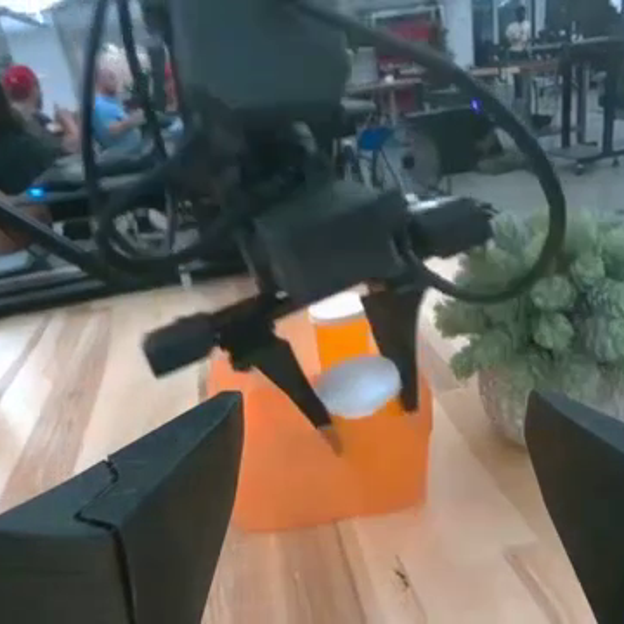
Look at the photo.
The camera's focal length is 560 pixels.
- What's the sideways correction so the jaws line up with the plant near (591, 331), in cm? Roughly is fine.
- 12 cm right, approximately.
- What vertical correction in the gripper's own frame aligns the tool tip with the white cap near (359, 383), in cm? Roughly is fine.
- The gripper should go 8 cm down.
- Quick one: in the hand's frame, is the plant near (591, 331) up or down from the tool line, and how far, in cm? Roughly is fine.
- Move the gripper 5 cm down.
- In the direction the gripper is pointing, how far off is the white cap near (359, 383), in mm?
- Around 169 mm to go.
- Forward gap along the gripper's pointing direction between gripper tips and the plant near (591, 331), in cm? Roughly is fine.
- I'd say 17 cm.
